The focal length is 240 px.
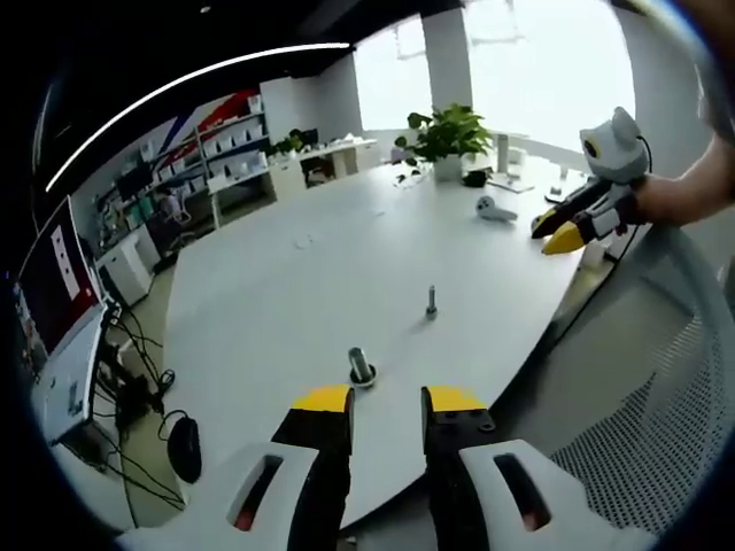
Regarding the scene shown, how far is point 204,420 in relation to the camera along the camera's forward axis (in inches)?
10.08

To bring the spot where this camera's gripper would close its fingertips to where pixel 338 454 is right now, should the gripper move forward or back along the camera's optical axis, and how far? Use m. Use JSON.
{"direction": "back", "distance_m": 0.062}

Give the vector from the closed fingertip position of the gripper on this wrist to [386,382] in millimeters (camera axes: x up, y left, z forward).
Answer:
(-89, -6, 184)

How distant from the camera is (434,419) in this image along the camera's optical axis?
0.076 metres

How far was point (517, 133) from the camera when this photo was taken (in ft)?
6.609

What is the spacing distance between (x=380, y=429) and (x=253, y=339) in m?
0.284

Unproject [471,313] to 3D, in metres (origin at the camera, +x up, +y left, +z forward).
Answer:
(-0.057, -0.146, 0.387)

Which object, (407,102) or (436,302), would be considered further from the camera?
(407,102)

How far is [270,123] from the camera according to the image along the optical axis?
4.343 m

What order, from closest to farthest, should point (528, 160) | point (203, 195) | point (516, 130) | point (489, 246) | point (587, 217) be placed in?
point (587, 217)
point (489, 246)
point (528, 160)
point (516, 130)
point (203, 195)

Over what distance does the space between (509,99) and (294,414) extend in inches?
120.94

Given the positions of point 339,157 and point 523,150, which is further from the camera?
point 339,157

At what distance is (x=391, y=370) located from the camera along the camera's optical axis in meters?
0.323

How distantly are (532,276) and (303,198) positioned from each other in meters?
1.001

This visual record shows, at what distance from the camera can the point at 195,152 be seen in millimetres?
3638

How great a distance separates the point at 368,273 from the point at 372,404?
28.5 cm

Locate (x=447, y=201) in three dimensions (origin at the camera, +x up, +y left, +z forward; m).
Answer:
(0.276, -0.223, 0.807)

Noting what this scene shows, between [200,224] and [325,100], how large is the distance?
3881 mm

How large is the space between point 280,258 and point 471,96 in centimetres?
275.0

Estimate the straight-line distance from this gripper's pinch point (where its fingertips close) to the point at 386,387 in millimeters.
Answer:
201

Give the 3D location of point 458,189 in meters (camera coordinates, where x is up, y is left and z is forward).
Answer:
(0.364, -0.303, 0.907)

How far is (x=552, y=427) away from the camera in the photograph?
20.0cm

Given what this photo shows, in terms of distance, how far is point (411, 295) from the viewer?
1.447 feet

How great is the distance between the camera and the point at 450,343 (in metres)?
0.346

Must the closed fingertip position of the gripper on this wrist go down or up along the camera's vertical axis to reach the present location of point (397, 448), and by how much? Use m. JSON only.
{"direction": "down", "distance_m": 0.145}

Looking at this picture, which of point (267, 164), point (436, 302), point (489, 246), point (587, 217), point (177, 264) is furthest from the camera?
point (267, 164)
